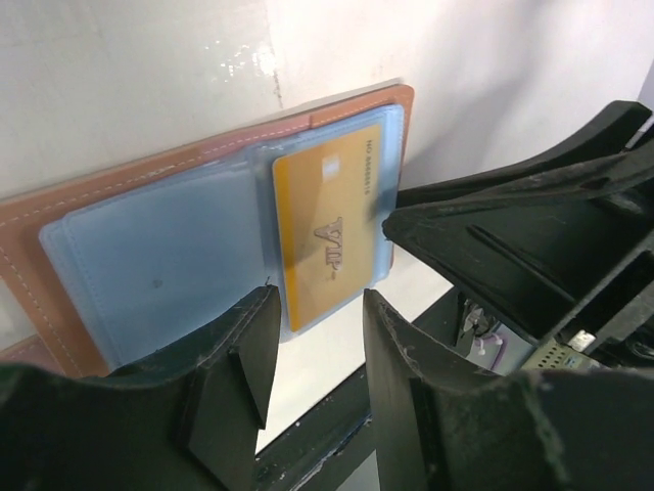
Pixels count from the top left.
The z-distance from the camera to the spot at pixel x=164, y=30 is 10 cm.
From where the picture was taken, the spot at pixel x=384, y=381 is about 8 cm away.
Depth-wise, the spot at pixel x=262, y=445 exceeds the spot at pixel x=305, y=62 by 9 cm.
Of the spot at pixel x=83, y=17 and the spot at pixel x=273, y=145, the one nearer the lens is the spot at pixel x=83, y=17.
